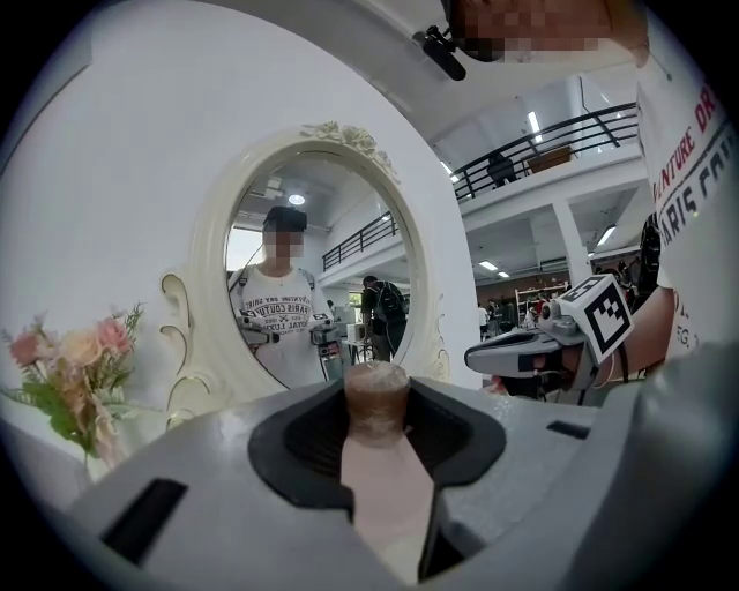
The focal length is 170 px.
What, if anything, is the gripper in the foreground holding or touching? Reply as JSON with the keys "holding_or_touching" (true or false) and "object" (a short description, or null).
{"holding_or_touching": true, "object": "small brownish-pink, translucent-looking cylindrical object"}
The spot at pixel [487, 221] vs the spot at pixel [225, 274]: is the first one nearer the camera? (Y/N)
N.
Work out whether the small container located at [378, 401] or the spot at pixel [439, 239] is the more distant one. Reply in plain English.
Of the small container located at [378, 401] and the spot at pixel [439, 239], the camera is farther from the spot at pixel [439, 239].
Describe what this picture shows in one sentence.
A fisheye view from a gripper shows a person in a white printed T-shirt in front of an ornate cream-framed oval mirror, with pink and peach flowers to the left and a large room with a railed upper level behind.
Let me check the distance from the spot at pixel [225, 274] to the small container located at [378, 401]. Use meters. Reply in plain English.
The direct distance between the spot at pixel [225, 274] and the small container located at [378, 401] works out to 0.253 m.
